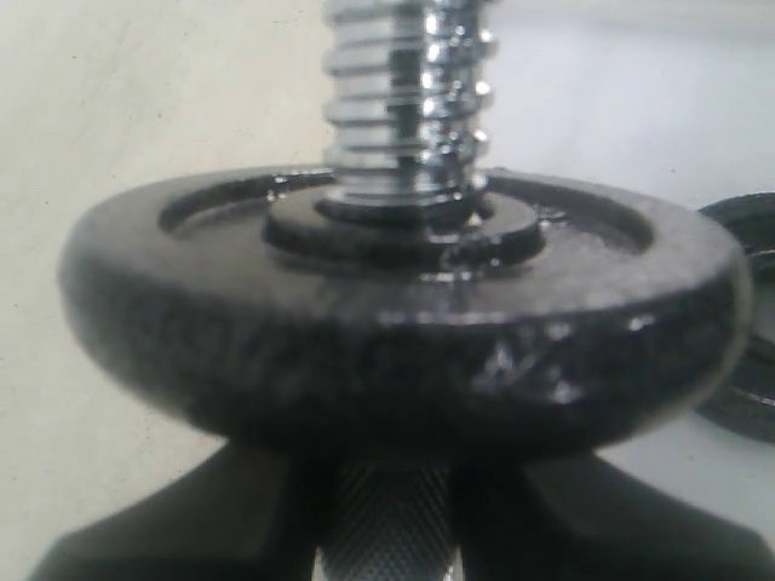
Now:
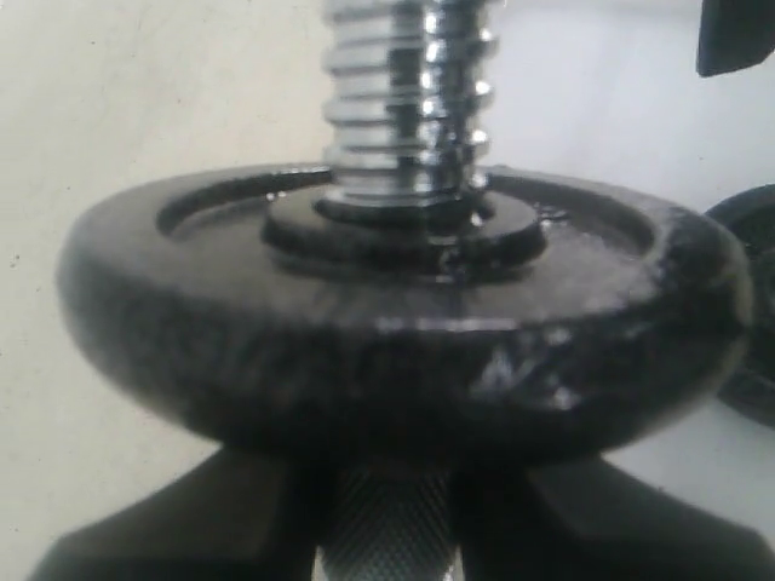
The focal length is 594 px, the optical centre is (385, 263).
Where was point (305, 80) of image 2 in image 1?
[285, 94]
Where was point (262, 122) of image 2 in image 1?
[242, 136]
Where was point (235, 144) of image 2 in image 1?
[215, 158]
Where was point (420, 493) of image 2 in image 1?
moved
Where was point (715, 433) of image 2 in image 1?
[689, 442]
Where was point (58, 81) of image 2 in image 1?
[37, 96]
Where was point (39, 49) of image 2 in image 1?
[18, 63]
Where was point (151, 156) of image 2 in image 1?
[131, 171]
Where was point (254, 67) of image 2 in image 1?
[235, 81]
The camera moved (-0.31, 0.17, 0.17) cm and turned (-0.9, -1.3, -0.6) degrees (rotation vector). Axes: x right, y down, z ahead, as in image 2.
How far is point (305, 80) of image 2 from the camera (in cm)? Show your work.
In image 1: (285, 94)
Lens distortion: small
Corrected for the turn = (285, 94) rotated by (0.9, 1.3, 0.6) degrees = (300, 84)
Parallax in x = 300 - 305 = -5 px, too small to triangulate
Depth ≈ 34.8 cm
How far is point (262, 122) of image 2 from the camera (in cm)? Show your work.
In image 1: (242, 136)
Lens distortion: small
Corrected for the turn = (242, 136) rotated by (0.9, 1.3, 0.6) degrees = (257, 125)
Parallax in x = 257 - 262 = -5 px, too small to triangulate
Depth ≈ 34.6 cm
